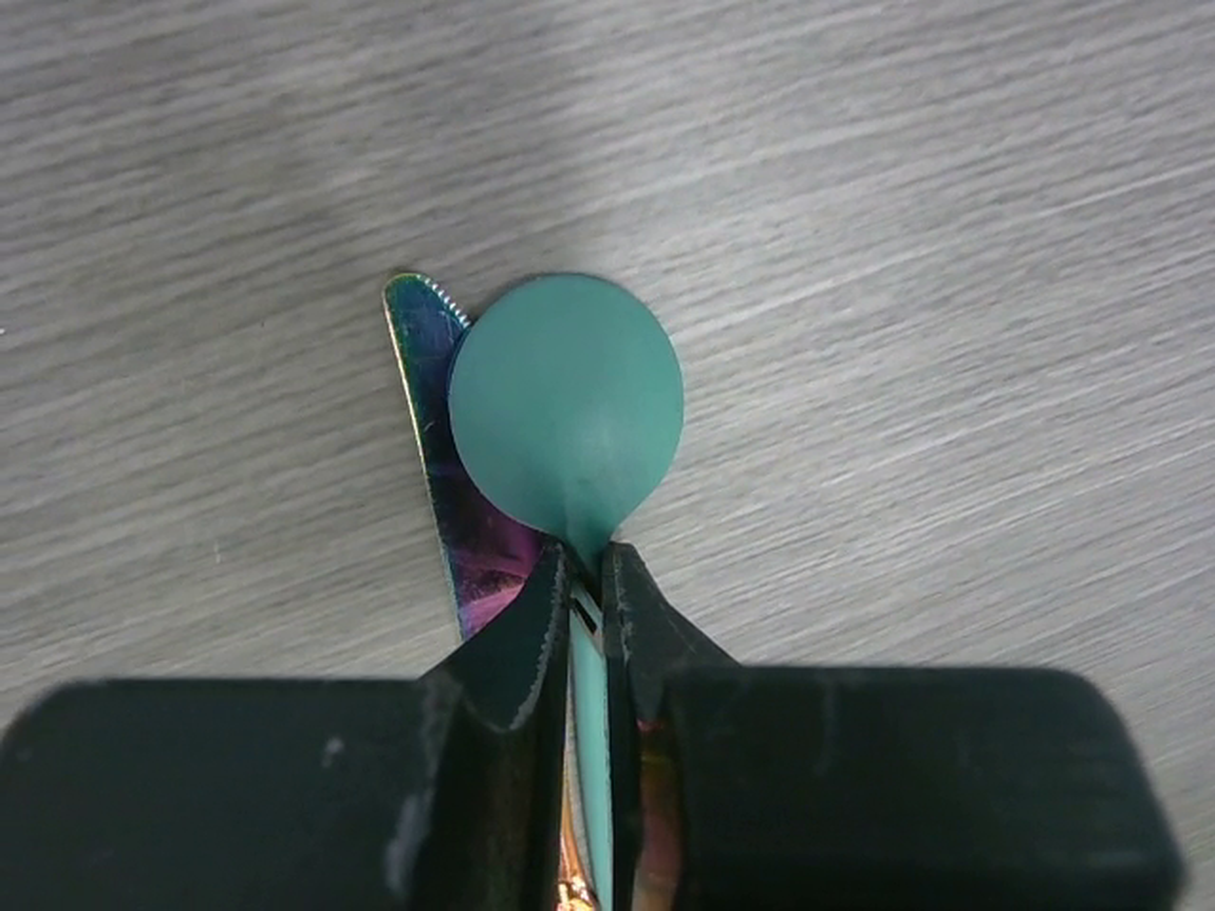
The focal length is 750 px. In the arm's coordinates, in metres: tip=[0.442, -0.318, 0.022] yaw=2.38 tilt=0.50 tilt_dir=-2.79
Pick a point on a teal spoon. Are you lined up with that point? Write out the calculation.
Teal spoon: at (566, 380)
Spot straight below the gripper: (588, 542)
Offset right in the picture ≈ -0.005 m
Offset up in the picture ≈ 0.038 m
Picture right, in the arm's axes = (cos(yaw), sin(yaw)) = (cos(2.38), sin(2.38)) = (-0.724, 0.690)
Picture up, in the arm's axes = (-sin(yaw), cos(yaw)) = (-0.690, -0.724)
Move = offset right * picture right + offset up * picture up = -0.005 * (-0.724, 0.690) + 0.038 * (-0.690, -0.724) = (-0.023, -0.031) m
Goal = tip + move = (0.442, -0.318) + (-0.023, -0.031) = (0.419, -0.349) m
Length of the move = sqrt((-0.023)^2 + (-0.031)^2) = 0.039 m
Lined up (within 0.02 m)? 0.039 >= 0.02, so no
